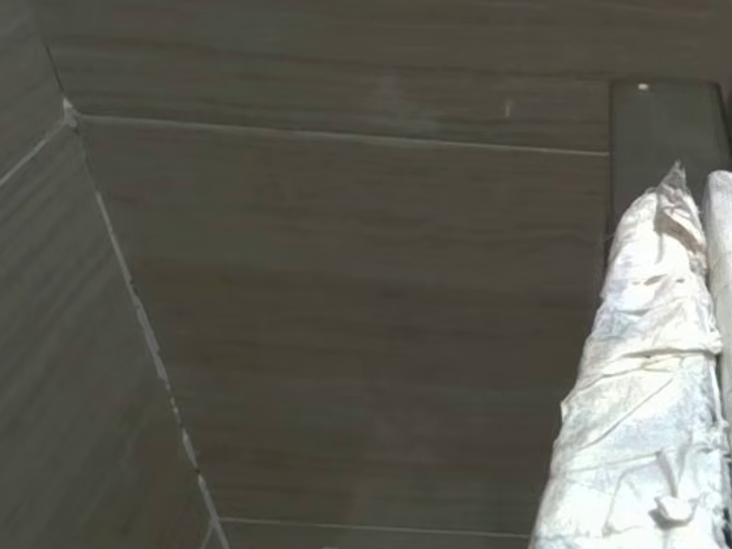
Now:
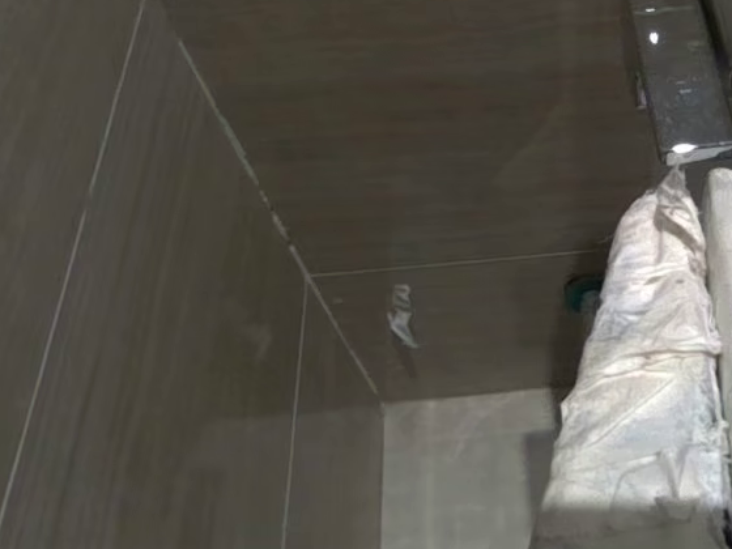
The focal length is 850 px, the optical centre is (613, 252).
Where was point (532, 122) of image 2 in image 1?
[520, 355]
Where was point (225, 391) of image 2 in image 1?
out of view
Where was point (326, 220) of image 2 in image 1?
[248, 448]
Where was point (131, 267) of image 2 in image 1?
out of view
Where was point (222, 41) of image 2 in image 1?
[150, 199]
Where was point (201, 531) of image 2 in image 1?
out of view
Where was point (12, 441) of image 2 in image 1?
out of view
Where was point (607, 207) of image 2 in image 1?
hidden
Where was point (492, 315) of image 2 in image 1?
out of view
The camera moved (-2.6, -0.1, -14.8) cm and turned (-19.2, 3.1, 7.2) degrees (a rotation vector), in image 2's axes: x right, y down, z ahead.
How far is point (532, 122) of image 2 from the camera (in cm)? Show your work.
Match in image 1: (520, 355)
Lens distortion: small
Corrected for the turn = (520, 355) rotated by (19.2, -3.1, -7.2) degrees = (467, 81)
Shift in x = 467 - 532 = -65 px
Pixels from centre = 467 - 613 = -146 px
Depth = (focal length × move right - pixels from centre × move ahead) / shift = (850 × (-2.6) - (-146) × (-14.8)) / (-65) = (-2210 - 2160.8) / (-65) = -4370.8 / (-65) = 67.2 cm
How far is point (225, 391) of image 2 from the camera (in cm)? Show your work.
Match in image 1: out of view, so can't triangulate
Depth ≈ 57.0 cm
